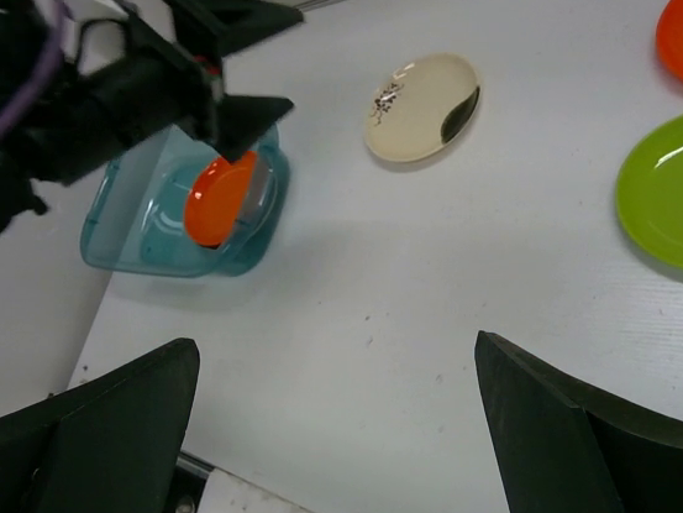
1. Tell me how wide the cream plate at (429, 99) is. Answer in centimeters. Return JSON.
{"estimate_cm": 15.0}
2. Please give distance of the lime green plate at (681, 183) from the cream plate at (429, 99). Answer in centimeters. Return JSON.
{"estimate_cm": 29.3}
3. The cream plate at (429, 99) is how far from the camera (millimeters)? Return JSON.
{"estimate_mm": 588}
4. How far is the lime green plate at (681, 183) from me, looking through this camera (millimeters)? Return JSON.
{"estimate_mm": 406}
